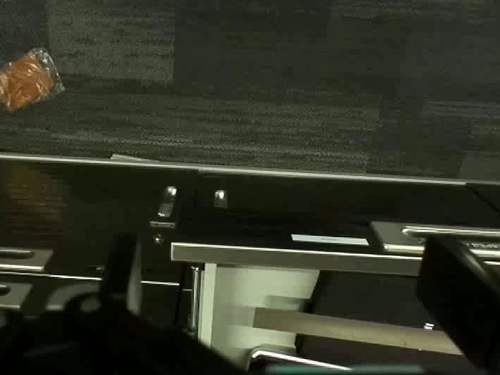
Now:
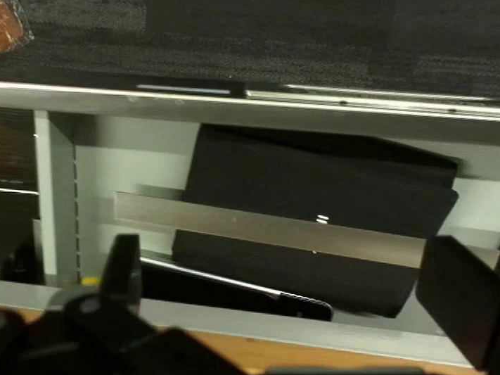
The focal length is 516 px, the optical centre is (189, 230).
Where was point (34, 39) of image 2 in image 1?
[64, 89]
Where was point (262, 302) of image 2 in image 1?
out of view
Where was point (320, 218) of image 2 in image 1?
[427, 325]
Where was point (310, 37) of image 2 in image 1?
[326, 86]
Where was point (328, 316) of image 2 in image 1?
out of view
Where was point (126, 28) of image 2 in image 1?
[154, 79]
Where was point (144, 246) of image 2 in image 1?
[270, 344]
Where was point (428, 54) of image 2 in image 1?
[433, 100]
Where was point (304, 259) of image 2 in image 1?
[410, 356]
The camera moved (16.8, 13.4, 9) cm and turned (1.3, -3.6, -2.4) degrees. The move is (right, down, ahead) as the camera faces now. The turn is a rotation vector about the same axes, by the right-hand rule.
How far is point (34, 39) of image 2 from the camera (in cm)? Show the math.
In image 1: (64, 89)
Lens distortion: small
With the camera's turn undone = (64, 89) rotated by (-1.3, 3.6, 2.4) degrees = (104, 99)
Shift in x = 104 − 34 = 70 px
Pixels from centre = 104 − 189 = -85 px
Depth = (focal length × move right − pixels from centre × move ahead) / shift = (516 × 16.8 − (-85) × 9) / 70 = (8668.8 − (-765)) / 70 = 9433.8 / 70 = 134.8 cm
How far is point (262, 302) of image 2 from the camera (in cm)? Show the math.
In image 1: out of view, so can't triangulate
Estimated depth ≈ 46.0 cm
